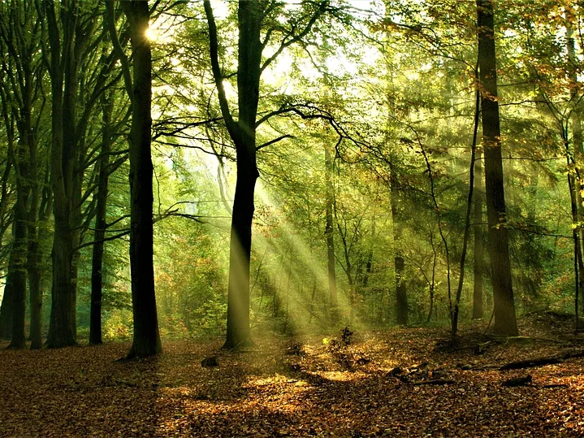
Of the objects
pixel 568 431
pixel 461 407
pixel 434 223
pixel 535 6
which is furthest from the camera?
pixel 434 223

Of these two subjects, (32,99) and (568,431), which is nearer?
(568,431)

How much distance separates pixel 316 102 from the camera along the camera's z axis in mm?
13134

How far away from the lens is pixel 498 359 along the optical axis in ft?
28.5

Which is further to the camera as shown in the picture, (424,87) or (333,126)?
(424,87)

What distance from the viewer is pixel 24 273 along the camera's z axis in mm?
16592

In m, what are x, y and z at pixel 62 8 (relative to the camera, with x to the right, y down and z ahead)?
(-6.37, -5.83, 13.90)

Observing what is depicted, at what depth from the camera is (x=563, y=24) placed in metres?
8.06

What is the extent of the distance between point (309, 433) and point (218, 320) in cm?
1794

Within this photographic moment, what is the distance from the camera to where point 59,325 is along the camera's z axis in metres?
14.5

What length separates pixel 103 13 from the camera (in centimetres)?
1307

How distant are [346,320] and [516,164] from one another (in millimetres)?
9701

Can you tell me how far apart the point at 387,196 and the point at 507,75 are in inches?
384

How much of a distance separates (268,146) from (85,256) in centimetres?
1647

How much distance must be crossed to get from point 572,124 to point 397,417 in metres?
15.2

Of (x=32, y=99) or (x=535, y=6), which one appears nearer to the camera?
(x=535, y=6)

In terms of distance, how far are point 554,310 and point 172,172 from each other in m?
17.1

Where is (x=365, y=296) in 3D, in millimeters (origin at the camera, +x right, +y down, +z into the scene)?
(3426, 3582, 23628)

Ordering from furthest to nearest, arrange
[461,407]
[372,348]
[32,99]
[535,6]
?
[32,99] → [372,348] → [535,6] → [461,407]

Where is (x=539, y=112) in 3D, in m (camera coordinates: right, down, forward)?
(8.20, -3.53, 16.98)

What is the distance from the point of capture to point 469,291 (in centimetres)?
2536

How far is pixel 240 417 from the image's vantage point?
6.18 meters

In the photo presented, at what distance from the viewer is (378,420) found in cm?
572
